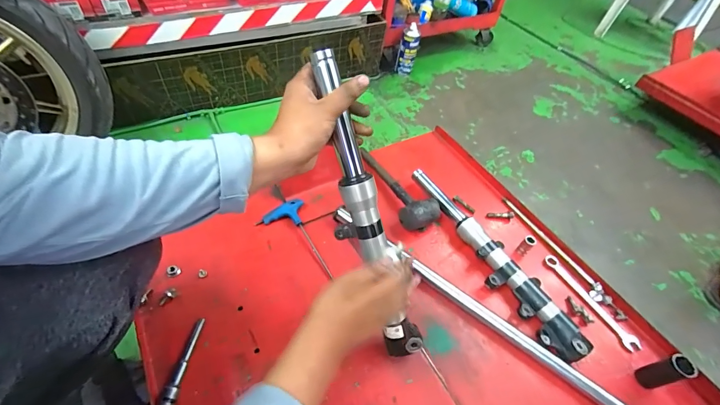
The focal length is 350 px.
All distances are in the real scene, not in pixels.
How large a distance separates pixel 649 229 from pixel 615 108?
2.189ft

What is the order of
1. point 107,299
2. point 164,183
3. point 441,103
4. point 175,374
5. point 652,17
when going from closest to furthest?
1. point 164,183
2. point 107,299
3. point 175,374
4. point 441,103
5. point 652,17

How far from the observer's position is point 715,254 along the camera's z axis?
947 mm

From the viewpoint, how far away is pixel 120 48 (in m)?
0.866

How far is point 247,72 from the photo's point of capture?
104.1 cm

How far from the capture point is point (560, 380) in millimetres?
534

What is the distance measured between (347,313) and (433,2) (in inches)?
52.81

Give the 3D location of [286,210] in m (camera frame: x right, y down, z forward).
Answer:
(-0.143, 0.016, 0.678)

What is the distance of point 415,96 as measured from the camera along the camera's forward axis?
1.283 m

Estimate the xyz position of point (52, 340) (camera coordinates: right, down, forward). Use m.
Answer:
(-0.278, 0.125, 0.314)

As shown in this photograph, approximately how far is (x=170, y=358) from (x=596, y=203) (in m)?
1.098

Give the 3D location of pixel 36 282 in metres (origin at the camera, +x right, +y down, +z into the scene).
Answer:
(-0.281, 0.070, 0.302)

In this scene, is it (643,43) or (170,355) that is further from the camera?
(643,43)

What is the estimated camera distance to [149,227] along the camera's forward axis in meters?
0.309

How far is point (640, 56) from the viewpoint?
177.0 centimetres

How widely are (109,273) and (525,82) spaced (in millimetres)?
1547

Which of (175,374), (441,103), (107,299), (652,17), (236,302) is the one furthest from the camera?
(652,17)

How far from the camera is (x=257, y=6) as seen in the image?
967mm

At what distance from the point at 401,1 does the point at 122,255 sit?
1349mm

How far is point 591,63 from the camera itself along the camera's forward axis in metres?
1.639

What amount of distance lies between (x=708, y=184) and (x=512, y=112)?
0.656 metres

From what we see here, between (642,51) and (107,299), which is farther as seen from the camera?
(642,51)

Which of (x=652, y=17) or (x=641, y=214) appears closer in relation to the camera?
(x=641, y=214)
